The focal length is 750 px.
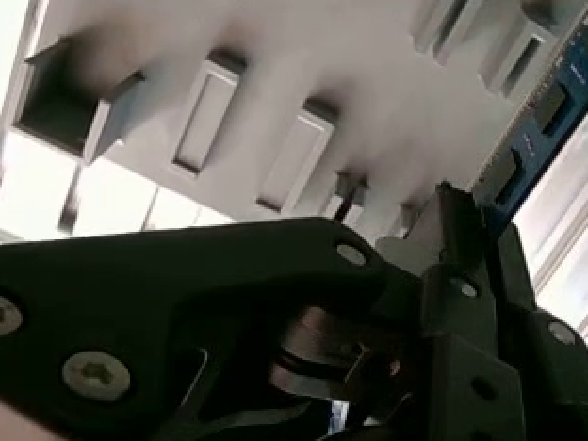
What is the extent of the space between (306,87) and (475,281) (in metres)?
0.242

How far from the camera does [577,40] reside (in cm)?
15.4

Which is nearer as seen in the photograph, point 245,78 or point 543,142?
point 543,142

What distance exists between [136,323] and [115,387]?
0.035 feet

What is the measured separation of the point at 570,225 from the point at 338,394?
29.3 centimetres

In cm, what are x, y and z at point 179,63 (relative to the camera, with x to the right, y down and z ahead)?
(-5.0, -7.1, 36.0)

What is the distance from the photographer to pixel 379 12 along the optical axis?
337 mm

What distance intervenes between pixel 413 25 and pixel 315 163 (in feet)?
0.261

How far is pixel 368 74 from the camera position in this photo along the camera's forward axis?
1.144 ft

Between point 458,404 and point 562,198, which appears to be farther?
point 562,198

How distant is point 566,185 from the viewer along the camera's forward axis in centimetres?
36.2

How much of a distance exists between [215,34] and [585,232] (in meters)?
0.205

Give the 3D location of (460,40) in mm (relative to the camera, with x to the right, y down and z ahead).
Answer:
(75, -80, 336)

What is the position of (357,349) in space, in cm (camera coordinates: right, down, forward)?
(1.0, 2.0, 11.3)

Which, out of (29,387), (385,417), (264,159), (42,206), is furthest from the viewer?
(42,206)

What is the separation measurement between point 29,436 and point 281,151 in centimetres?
29.4

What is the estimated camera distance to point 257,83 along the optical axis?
35.8 centimetres

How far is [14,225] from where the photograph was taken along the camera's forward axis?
0.420 m

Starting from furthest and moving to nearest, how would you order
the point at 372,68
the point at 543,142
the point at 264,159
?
1. the point at 264,159
2. the point at 372,68
3. the point at 543,142

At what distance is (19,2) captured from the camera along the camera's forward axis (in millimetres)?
365

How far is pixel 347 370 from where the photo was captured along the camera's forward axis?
114 millimetres

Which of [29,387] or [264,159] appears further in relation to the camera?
[264,159]

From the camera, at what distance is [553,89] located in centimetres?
15.3
